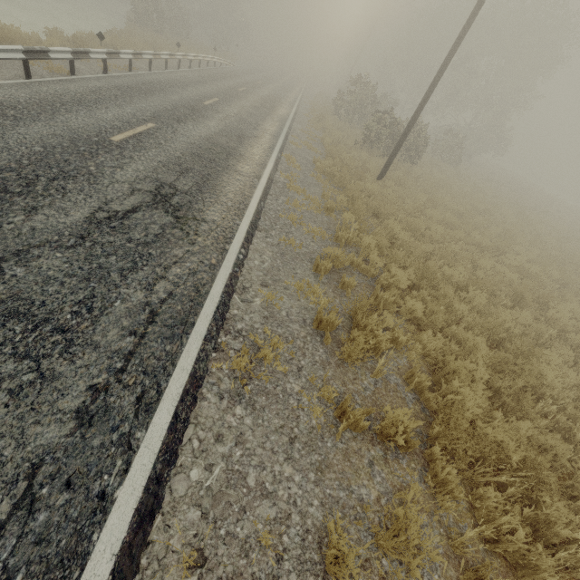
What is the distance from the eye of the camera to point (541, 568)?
10.3 ft

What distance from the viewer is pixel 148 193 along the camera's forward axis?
18.9ft

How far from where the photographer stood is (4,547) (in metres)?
1.95

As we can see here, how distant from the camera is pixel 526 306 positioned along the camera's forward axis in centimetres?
815

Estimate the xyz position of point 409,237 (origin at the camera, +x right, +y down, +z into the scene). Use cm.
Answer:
(372, -163, 906)

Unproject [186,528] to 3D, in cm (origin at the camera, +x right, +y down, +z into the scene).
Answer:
(-88, 202, 246)

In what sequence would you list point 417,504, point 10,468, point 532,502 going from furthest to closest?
point 532,502 > point 417,504 > point 10,468

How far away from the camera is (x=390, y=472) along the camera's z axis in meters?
3.43

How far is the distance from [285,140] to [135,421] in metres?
13.5

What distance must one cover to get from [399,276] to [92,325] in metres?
5.56

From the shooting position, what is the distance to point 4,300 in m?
3.16

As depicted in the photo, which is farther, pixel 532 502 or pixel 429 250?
pixel 429 250

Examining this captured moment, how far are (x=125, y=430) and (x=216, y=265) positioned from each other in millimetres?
2819

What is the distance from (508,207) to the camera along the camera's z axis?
63.5 feet

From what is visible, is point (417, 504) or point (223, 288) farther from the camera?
point (223, 288)

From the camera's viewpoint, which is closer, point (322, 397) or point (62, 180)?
point (322, 397)

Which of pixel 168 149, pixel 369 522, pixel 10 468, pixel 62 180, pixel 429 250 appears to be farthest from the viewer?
pixel 429 250

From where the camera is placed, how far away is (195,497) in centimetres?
263

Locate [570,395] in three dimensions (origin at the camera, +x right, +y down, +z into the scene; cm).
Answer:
(557, 210, 576)

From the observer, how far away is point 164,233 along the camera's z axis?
5.03 metres
